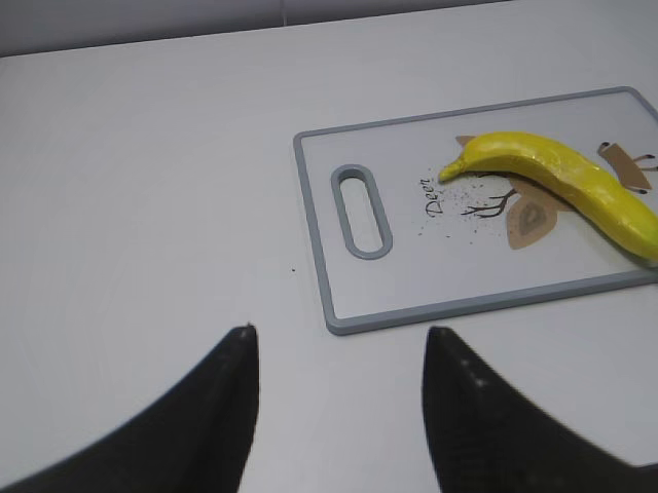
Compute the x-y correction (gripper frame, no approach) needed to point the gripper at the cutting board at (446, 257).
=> Move 88 millimeters right and 89 millimeters down.
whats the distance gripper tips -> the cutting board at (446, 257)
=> 300 millimeters, roughly.
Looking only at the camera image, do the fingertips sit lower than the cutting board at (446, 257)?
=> Yes.
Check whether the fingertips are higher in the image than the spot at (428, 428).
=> Yes.
